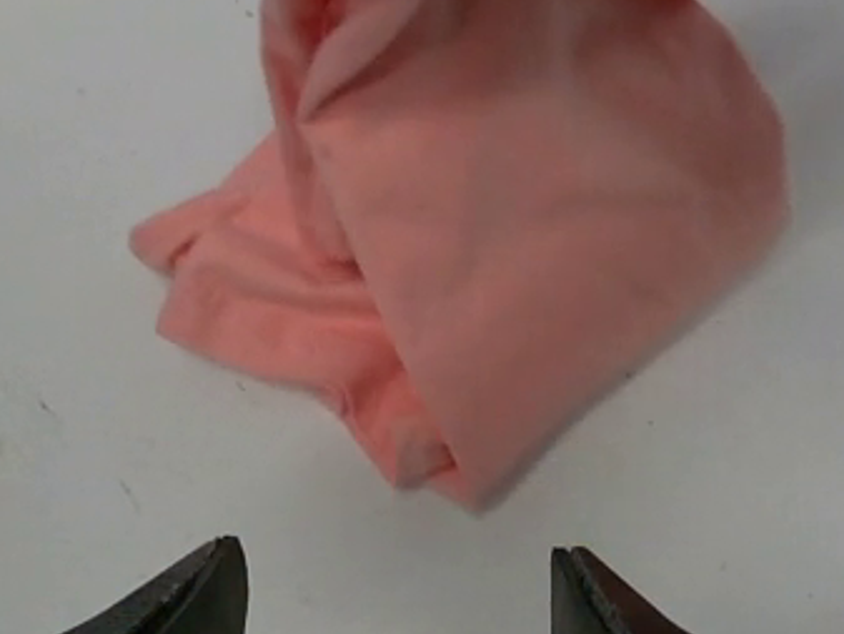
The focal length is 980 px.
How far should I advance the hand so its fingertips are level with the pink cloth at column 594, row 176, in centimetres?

23.1

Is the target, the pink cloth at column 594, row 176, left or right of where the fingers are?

right

